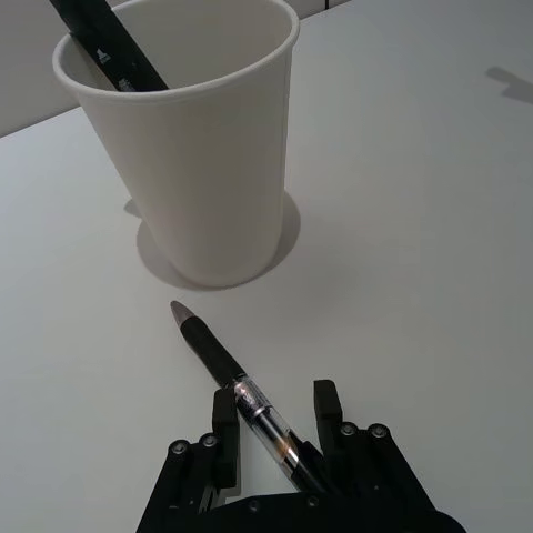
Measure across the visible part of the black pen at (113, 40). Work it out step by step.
True size ~ 1.7 cm
Edges: (91, 56), (126, 31)
Size in the image = sqrt((126 - 91)**2 + (56 - 31)**2) = 43 px
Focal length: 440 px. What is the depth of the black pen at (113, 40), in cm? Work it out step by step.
Depth = focal length * true size / size in the image = 440 * 1.7 / 43 = 17.4 cm
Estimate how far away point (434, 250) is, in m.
0.216
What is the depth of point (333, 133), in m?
0.291
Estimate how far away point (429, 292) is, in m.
0.200
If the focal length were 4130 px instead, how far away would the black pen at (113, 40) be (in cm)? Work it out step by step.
Depth = focal length * true size / size in the image = 4130 * 1.7 / 43 = 163.3 cm
